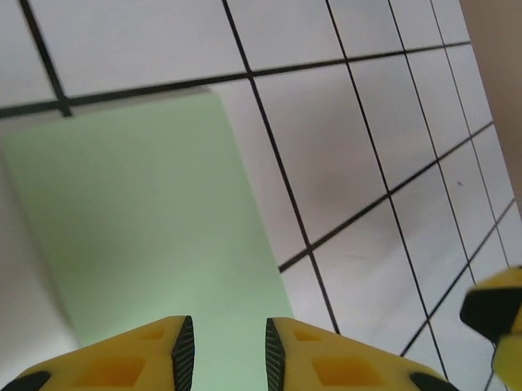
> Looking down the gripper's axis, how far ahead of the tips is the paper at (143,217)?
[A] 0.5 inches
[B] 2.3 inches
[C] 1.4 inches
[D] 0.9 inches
[B] 2.3 inches
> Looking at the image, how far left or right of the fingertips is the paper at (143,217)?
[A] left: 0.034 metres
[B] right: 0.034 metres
[A] left: 0.034 metres
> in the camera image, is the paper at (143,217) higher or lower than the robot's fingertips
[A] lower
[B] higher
[B] higher
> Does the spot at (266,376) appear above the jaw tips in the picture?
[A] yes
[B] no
[B] no
